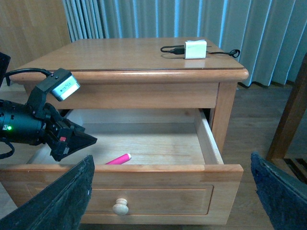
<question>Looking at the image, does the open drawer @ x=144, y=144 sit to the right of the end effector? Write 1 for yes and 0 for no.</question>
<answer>0</answer>
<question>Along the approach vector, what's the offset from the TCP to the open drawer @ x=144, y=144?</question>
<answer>316 mm.</answer>
